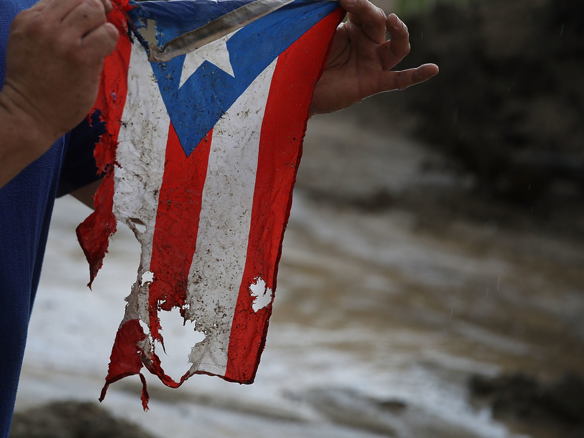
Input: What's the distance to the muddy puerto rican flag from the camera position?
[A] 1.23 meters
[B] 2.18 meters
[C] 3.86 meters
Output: A
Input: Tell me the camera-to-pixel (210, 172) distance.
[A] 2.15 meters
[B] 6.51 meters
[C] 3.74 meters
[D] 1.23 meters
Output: D
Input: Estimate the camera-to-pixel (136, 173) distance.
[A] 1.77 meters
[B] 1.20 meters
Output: B
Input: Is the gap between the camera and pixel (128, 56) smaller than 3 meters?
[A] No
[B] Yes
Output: B
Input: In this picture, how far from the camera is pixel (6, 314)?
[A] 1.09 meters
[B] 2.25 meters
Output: A
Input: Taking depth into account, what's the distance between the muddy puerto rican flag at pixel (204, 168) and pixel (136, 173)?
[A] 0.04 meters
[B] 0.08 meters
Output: B
